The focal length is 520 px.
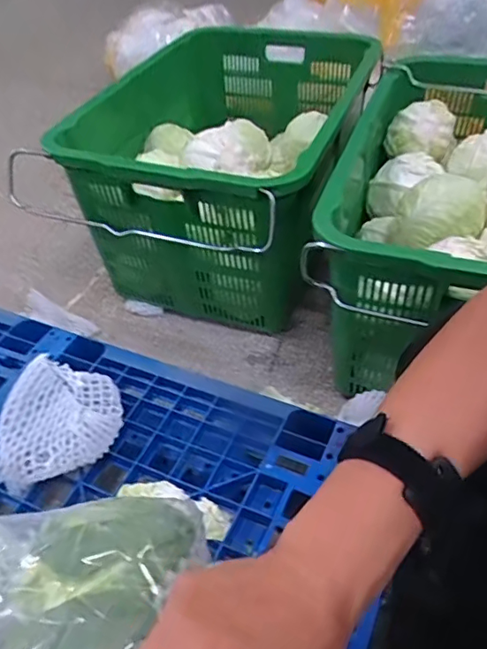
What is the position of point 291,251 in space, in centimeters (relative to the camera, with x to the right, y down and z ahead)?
(9.1, -13.7, 98.9)

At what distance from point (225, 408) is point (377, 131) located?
58.1 cm

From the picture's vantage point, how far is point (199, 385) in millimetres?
783

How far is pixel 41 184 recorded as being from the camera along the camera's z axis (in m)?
1.485

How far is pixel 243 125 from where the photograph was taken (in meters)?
1.115

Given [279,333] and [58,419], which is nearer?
[58,419]

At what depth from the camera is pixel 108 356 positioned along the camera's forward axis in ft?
2.772

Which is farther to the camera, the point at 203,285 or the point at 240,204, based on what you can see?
the point at 203,285

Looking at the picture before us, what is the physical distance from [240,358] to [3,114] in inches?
59.30

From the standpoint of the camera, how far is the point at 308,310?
107.9cm

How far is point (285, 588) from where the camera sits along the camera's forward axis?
267 mm

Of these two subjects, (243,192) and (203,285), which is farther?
(203,285)

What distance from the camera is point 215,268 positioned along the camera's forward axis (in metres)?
0.949

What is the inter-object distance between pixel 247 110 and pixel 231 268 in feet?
2.402

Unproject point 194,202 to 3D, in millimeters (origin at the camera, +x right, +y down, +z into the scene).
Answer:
(-78, -195, 853)

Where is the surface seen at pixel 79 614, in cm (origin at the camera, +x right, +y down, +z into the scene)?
(-10.5, 18.6, 33.5)

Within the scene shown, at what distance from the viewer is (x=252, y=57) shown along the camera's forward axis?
1.392 m

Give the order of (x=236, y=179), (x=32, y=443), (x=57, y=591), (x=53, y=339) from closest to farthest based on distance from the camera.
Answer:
(x=57, y=591), (x=32, y=443), (x=236, y=179), (x=53, y=339)

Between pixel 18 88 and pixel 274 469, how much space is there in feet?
5.910

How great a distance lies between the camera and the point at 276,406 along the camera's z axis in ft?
2.429

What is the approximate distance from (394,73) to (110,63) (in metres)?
1.440

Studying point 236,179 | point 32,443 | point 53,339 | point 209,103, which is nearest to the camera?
point 32,443

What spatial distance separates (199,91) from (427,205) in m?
0.903
